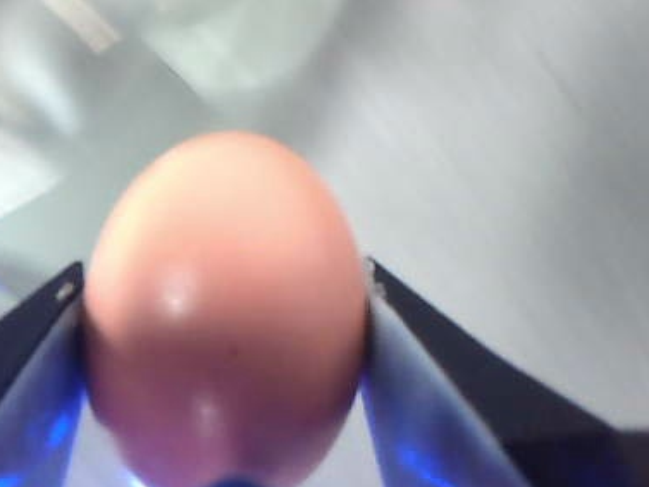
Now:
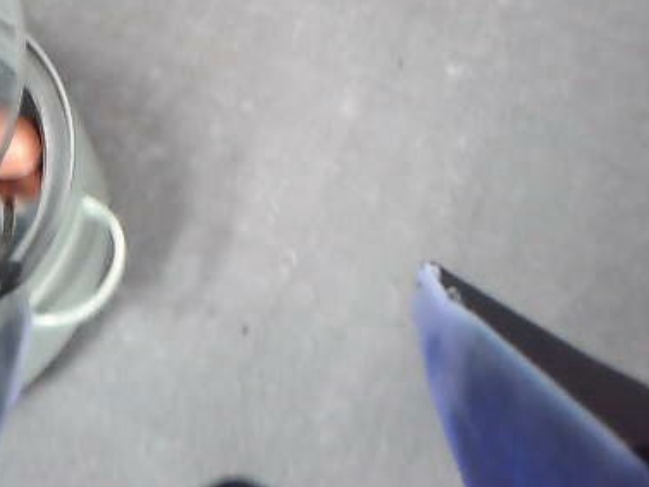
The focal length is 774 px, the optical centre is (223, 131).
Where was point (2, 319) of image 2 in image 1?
on the gripper
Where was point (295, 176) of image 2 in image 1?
out of view
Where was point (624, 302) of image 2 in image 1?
out of view
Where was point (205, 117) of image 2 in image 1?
out of view
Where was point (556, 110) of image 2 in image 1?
out of view
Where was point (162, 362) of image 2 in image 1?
[434, 145]
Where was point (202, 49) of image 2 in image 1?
out of view
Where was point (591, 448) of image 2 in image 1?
on the gripper
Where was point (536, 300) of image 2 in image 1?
out of view
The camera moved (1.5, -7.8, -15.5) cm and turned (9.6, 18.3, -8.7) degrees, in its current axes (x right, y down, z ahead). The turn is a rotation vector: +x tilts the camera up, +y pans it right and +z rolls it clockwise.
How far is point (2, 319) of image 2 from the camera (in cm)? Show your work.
In image 1: it moves with the camera, so can't triangulate
Depth by eye ≈ 11.3 cm
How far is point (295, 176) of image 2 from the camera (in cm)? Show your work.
In image 1: out of view, so can't triangulate
Depth by eye ≈ 54.2 cm
